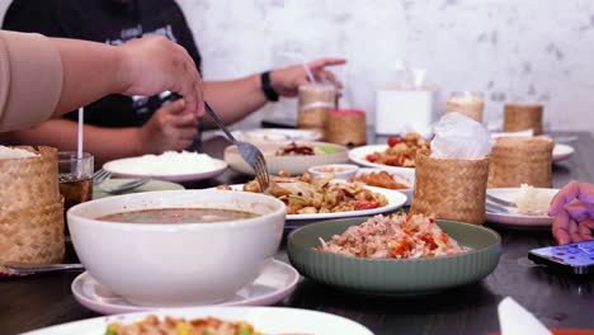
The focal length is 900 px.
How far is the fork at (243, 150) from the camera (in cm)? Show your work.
Edges: (205, 102), (266, 190)
Physical size parallel to the image plane ≈ 24.2 cm
Apparent size = √((266 - 205)² + (190 - 102)²) = 107 px
Depth = focal length × physical size / apparent size = 900 × 24.2 / 107 = 203.6 cm
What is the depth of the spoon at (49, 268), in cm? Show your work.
Edges: (5, 268), (84, 268)
Physical size parallel to the image plane ≈ 12.4 cm
Apparent size = 84 - 5 = 79 px
Depth = focal length × physical size / apparent size = 900 × 12.4 / 79 = 141.3 cm
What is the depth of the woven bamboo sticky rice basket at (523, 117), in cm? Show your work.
Edges: (503, 119), (542, 119)
Physical size parallel to the image plane ≈ 14.8 cm
Apparent size = 542 - 503 = 39 px
Depth = focal length × physical size / apparent size = 900 × 14.8 / 39 = 341.5 cm
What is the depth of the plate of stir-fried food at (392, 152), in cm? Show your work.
Edges: (363, 156), (429, 140)
Physical size parallel to the image plane ≈ 19.5 cm
Apparent size = √((429 - 363)² + (156 - 140)²) = 68 px
Depth = focal length × physical size / apparent size = 900 × 19.5 / 68 = 258.1 cm
